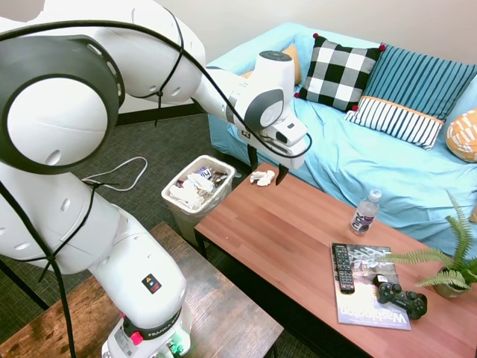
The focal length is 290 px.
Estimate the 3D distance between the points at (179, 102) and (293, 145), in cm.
33.8
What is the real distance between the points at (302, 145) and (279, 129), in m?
0.070
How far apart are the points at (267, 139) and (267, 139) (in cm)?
0.3
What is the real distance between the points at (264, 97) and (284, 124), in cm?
13.1
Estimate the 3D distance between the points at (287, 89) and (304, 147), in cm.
14.7
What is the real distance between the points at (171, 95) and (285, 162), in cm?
40.4
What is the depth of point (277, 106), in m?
0.572
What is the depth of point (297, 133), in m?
0.652
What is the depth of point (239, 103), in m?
0.548
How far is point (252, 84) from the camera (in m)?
0.552
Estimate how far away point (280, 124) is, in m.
0.655
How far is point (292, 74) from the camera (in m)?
0.594
